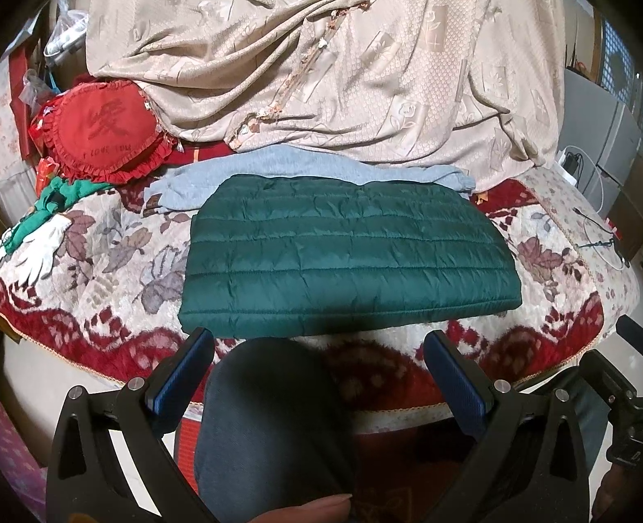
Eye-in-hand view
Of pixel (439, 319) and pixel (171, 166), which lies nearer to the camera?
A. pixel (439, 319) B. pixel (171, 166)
A
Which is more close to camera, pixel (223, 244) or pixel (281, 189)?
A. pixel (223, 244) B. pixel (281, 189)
A
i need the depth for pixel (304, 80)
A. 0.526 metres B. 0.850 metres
A
